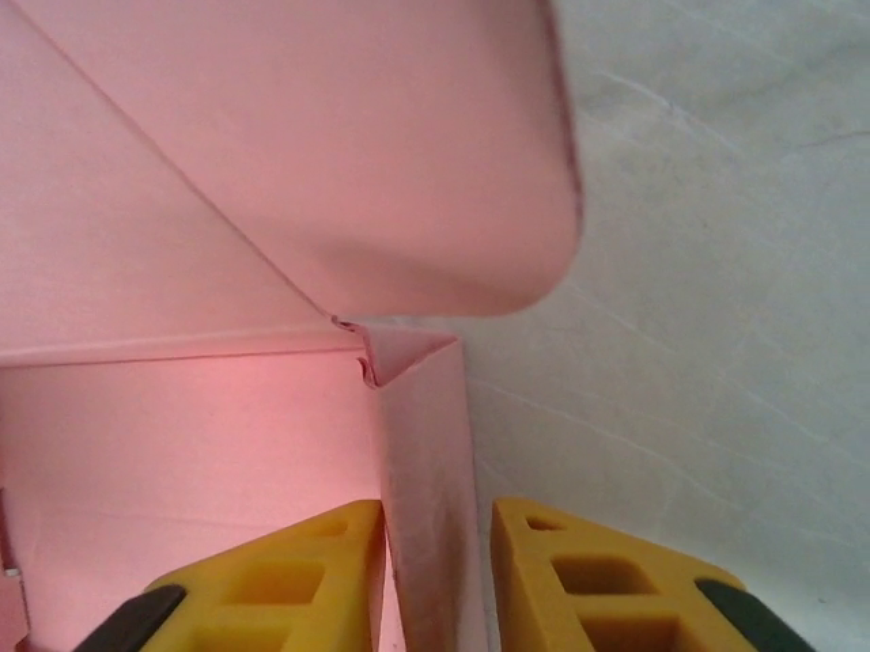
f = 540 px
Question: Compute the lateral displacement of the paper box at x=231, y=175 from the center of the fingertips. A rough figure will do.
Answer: left: 5 centimeters

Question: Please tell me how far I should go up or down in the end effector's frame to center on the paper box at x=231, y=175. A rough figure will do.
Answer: up: 5 centimeters

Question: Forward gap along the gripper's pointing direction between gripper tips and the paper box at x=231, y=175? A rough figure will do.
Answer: 6 centimeters

